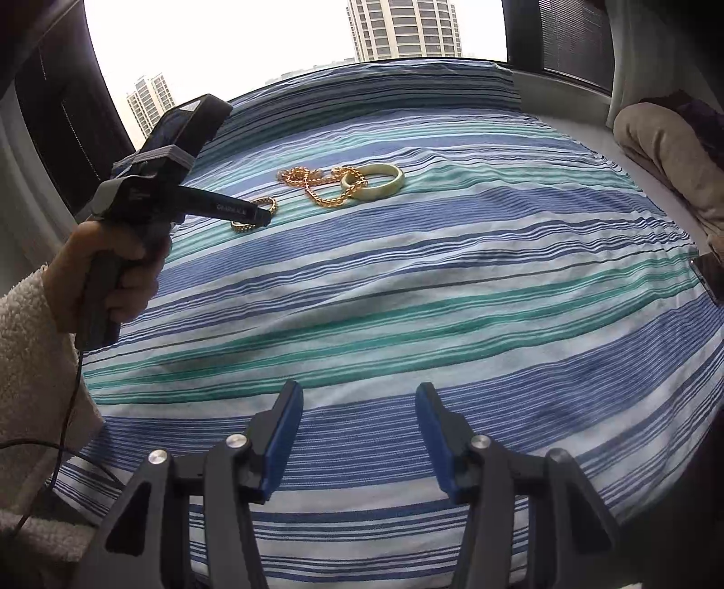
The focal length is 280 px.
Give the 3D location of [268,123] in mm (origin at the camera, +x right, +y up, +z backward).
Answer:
(-216, 455, -532)

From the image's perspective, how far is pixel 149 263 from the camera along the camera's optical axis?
0.563ft

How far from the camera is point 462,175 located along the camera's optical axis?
0.959ft

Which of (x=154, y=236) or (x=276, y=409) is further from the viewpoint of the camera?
(x=154, y=236)

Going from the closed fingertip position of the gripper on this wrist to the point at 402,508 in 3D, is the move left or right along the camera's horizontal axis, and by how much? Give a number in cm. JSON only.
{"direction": "right", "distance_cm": 2.3}

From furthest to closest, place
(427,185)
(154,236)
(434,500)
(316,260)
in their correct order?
1. (427,185)
2. (316,260)
3. (154,236)
4. (434,500)

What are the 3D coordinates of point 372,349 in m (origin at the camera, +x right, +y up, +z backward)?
(0.010, -0.025, -0.188)

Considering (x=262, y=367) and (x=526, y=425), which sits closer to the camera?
(x=526, y=425)

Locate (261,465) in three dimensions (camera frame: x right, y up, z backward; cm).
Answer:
(-2.8, -4.5, -6.9)

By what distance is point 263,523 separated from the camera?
0.414 ft

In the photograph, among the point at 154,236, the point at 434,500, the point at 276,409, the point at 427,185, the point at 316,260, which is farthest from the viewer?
the point at 427,185

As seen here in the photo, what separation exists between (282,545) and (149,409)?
16.7cm

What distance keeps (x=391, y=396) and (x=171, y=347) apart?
210mm

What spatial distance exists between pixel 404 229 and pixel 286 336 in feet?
0.48

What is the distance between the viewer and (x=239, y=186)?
0.41 metres

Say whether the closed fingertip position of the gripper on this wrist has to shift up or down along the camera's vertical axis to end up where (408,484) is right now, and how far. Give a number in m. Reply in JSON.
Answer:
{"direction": "down", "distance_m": 0.058}

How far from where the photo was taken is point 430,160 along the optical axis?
1.073ft

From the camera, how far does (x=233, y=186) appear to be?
419 mm

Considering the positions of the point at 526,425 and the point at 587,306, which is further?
the point at 587,306

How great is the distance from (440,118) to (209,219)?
486 mm

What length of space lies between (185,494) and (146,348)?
0.24 m

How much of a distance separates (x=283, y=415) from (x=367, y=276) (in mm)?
155

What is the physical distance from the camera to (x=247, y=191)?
0.39 meters

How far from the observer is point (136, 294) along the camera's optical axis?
0.17 metres

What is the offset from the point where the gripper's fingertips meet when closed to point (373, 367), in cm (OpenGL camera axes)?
(0.9, 0.1, -5.0)

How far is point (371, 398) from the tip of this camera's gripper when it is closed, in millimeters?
41

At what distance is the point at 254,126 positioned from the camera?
53.0 cm
